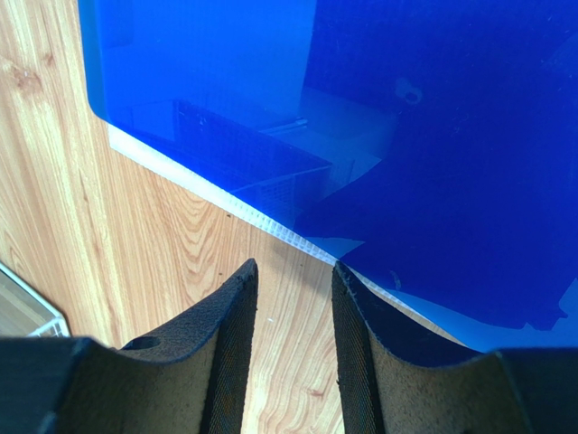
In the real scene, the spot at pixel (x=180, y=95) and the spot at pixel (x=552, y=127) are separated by 12.2cm, point to point.
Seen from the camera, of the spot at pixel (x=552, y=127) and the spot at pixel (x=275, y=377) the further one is the spot at pixel (x=275, y=377).
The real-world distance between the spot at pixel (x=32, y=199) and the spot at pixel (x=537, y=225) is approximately 29.2cm.
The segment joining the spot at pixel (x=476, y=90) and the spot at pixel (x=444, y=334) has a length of 8.3cm.
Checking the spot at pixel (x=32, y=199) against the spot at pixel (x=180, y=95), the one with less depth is the spot at pixel (x=180, y=95).
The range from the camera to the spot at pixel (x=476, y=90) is 9.5cm.
